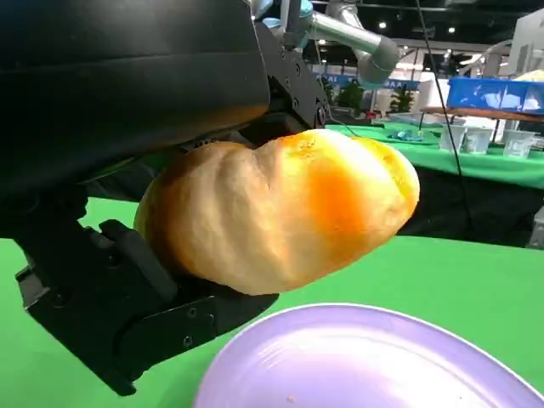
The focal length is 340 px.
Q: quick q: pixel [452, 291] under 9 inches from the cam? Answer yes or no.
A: no
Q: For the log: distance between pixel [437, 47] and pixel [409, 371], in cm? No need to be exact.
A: approx. 500 centimetres
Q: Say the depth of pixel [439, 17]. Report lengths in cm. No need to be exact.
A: approx. 418 centimetres
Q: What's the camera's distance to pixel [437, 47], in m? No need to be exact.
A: approx. 4.27 metres
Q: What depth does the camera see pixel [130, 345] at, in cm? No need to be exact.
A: approx. 9 centimetres
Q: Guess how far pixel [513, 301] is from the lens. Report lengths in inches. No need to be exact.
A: approx. 13 inches
